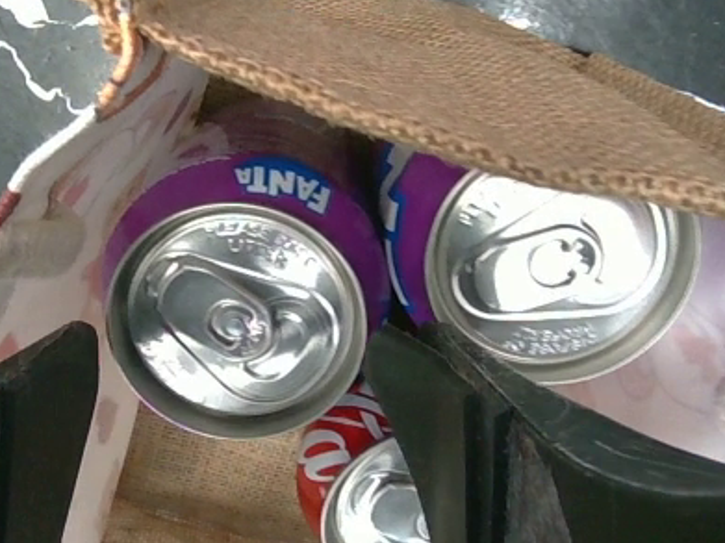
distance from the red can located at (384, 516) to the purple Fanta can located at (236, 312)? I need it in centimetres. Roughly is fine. 6 cm
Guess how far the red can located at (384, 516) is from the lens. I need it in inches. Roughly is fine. 7 in
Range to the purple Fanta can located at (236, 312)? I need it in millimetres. 147 mm
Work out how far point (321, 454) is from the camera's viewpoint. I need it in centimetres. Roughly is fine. 17 cm
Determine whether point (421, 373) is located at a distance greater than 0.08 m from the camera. Yes
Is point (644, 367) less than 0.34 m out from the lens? Yes
